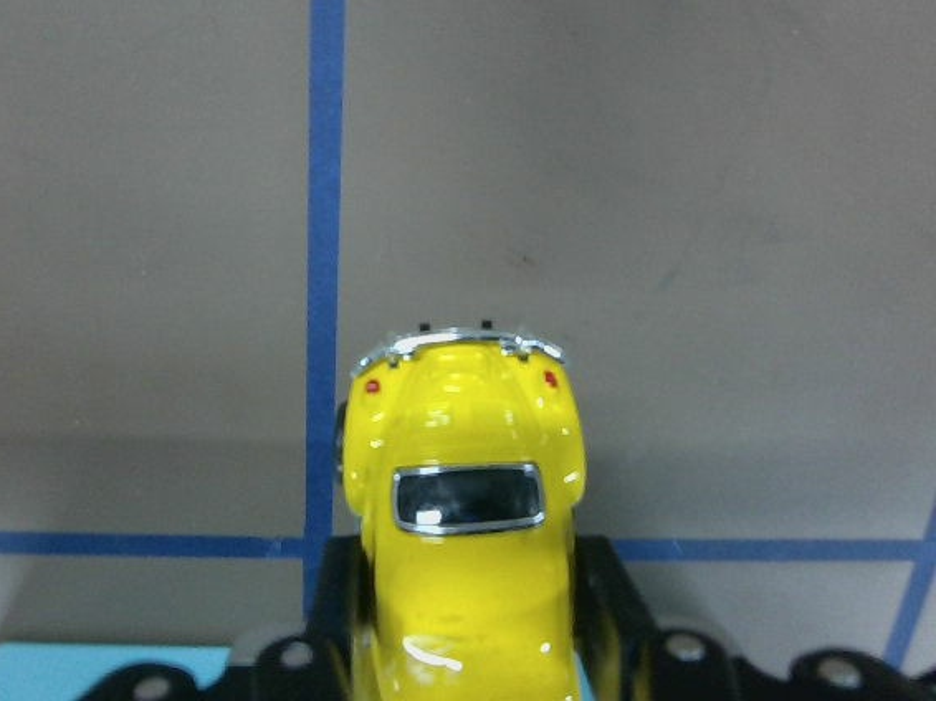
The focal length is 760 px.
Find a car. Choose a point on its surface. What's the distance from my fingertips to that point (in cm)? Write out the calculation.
Where the fingertips would meet: at (468, 586), depth ≈ 16.0 cm
Car: at (460, 518), depth ≈ 14.2 cm
Forward = object depth - fingertip depth = 14.2 - 16.0 = -1.8 cm
Right of the fingertips ≈ -0.3 cm
Down from the fingertips ≈ -1.9 cm
Distance = sqrt(forward^2 + right^2 + down^2) = sqrt((-1.8)^2 + (-0.3)^2 + (-1.9)^2) = 2.6 cm
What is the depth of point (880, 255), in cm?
25.8
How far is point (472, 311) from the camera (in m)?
0.258
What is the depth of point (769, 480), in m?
0.285
